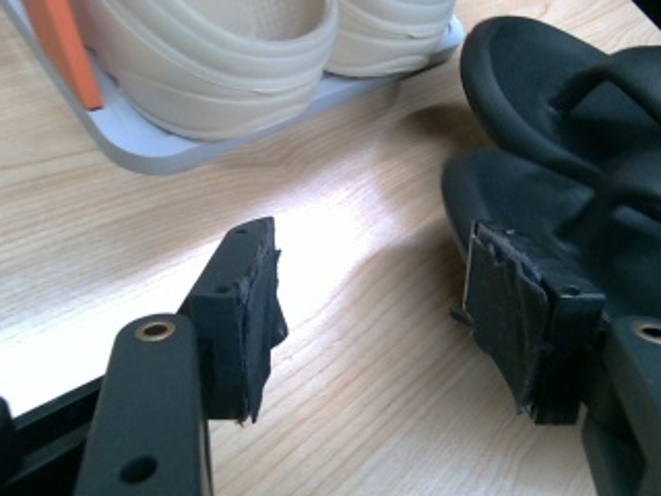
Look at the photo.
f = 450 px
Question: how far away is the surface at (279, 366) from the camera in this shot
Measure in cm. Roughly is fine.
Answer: Close to 17 cm.

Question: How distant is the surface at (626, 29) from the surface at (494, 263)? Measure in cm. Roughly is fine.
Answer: Best guess: 47 cm.

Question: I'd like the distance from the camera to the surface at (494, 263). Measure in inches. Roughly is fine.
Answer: Roughly 4 in from the viewpoint.

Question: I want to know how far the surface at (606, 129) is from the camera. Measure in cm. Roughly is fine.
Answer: The camera is 23 cm from the surface at (606, 129).

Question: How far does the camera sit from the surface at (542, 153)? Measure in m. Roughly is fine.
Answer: Around 0.20 m.

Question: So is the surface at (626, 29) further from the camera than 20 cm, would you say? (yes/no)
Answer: Yes

